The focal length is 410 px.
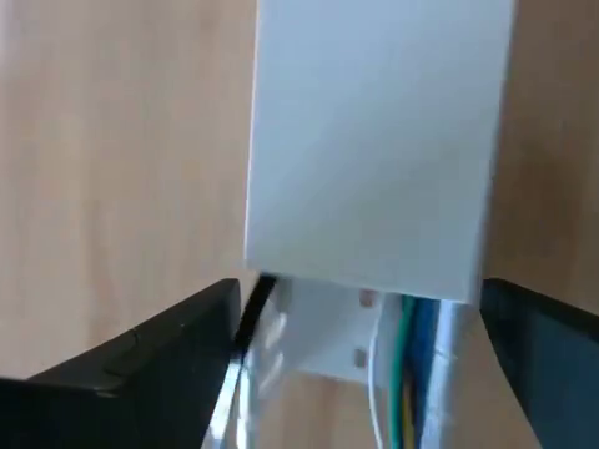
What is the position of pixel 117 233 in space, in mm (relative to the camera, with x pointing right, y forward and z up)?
(-78, 179, -4)

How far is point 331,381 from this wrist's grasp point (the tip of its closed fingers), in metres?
0.064

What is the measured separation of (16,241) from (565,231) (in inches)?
9.07

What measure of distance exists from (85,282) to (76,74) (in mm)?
91

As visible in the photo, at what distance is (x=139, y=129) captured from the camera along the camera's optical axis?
0.170m

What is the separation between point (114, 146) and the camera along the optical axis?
0.174m

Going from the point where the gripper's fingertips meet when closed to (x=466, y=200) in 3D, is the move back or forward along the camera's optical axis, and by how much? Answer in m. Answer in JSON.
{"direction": "back", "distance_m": 0.025}

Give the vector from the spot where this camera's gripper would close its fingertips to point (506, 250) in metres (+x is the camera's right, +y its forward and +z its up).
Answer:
(0.054, 0.025, 0.011)

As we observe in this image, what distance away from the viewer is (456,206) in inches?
3.30

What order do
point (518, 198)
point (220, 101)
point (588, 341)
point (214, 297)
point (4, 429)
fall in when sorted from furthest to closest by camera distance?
point (220, 101)
point (518, 198)
point (214, 297)
point (588, 341)
point (4, 429)

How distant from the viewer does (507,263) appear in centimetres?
13.4

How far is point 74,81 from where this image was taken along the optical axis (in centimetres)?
17.7

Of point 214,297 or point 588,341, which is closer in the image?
point 588,341

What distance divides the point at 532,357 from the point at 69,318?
0.191m

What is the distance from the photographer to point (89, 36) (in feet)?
0.565

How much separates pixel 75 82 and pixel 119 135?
0.031 metres

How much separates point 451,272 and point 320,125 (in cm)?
4.3

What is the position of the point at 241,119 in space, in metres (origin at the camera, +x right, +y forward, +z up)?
(-0.022, 0.156, 0.040)

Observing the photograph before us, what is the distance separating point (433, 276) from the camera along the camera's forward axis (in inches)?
3.42

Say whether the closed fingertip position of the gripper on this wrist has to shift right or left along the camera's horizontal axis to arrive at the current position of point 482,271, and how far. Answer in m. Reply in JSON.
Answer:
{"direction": "right", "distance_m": 0.047}

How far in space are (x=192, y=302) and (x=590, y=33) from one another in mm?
141

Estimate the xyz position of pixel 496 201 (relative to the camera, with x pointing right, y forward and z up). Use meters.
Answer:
(0.066, 0.133, 0.008)

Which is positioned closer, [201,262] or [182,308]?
[182,308]

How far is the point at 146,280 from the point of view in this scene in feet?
0.580

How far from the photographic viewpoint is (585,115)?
122mm

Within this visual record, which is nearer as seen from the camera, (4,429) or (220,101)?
(4,429)

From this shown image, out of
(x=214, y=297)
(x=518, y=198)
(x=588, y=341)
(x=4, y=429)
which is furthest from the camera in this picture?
(x=518, y=198)
